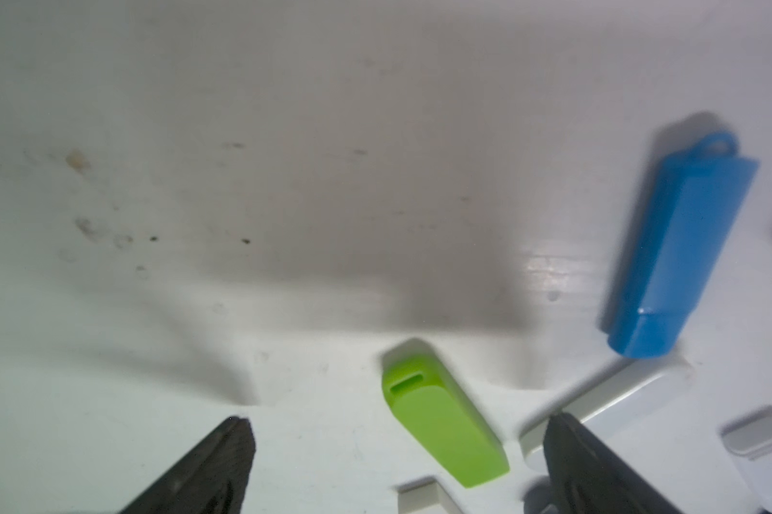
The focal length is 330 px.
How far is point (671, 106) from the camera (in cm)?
6.5
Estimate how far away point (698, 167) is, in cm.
6.4
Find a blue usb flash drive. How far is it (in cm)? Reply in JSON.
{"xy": [704, 176], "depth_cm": 6.5}
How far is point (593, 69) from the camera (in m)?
0.061
